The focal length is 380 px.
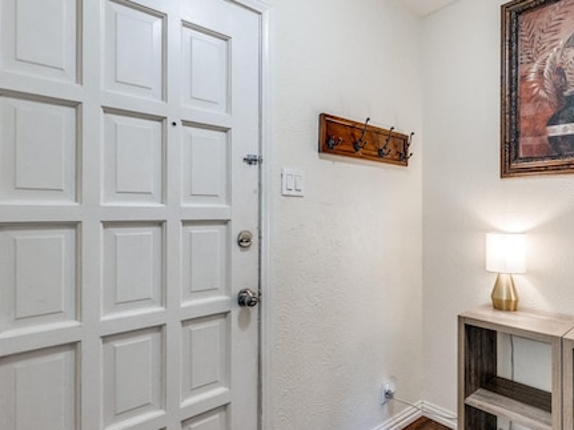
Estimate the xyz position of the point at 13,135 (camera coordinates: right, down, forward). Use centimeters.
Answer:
(-72, -21, 109)

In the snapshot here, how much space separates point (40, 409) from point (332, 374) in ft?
3.72

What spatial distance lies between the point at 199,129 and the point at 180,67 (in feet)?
0.70

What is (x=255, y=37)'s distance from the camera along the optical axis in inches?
59.8

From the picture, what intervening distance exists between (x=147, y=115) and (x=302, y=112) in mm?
663

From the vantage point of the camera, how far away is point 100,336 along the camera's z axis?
120 centimetres

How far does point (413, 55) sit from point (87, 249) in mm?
1978

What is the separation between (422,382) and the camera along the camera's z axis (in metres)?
2.21

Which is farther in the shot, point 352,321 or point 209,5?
point 352,321

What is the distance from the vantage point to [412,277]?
7.13ft

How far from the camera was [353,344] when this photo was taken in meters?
1.86

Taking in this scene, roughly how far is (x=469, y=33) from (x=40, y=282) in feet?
7.35

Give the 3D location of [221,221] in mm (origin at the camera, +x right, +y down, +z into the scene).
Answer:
(-238, 26, 1447)

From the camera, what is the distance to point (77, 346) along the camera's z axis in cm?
118

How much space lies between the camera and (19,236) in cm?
110

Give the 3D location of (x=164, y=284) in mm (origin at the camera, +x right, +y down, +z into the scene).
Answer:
(-408, 236, 1321)

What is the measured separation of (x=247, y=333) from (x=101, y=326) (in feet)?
1.69

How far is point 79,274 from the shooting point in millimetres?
1176

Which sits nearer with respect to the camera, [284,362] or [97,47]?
[97,47]

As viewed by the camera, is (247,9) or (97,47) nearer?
(97,47)

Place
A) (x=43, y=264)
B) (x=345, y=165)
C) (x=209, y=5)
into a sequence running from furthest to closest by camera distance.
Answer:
(x=345, y=165), (x=209, y=5), (x=43, y=264)

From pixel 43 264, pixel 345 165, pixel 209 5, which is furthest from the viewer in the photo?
pixel 345 165

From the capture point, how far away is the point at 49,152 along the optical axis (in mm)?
1138
